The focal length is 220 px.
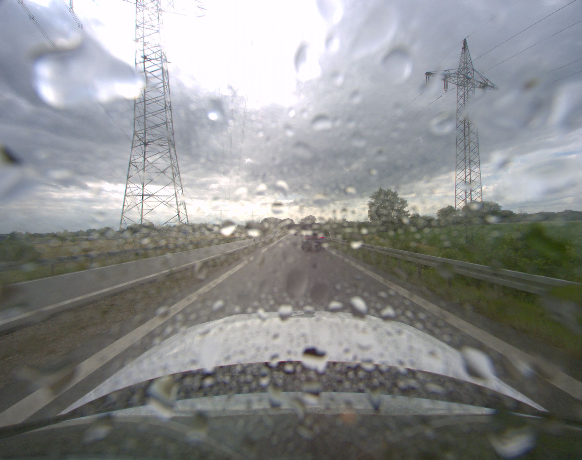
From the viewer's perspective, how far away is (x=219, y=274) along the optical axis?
7.71 metres

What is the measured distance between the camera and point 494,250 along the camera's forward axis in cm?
718

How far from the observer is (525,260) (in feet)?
19.5

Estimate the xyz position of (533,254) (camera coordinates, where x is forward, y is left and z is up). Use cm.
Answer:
(649, -711, -76)

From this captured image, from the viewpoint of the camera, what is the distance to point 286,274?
7.60 metres

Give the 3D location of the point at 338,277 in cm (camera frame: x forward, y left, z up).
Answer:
(697, -138, -152)

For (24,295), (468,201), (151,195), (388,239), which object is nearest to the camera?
(24,295)

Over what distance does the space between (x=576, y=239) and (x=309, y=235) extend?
52.3 metres

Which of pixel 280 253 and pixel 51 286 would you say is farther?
pixel 280 253

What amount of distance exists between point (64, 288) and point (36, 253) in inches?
1915

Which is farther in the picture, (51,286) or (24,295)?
(51,286)

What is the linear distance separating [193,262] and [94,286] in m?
4.93

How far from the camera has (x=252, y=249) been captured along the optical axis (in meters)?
19.9

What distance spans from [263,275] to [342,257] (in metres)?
5.72

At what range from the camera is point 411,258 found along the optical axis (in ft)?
23.3

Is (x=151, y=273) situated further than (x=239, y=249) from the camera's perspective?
No

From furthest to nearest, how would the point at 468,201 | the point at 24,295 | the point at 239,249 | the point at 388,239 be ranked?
the point at 468,201, the point at 239,249, the point at 388,239, the point at 24,295

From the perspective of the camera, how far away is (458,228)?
104 feet

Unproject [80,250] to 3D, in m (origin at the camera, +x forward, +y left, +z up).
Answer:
(52.56, 51.71, -5.14)

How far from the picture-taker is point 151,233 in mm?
37151

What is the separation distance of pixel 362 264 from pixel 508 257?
463cm

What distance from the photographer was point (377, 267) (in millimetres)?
8697

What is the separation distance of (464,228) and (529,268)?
1259 inches
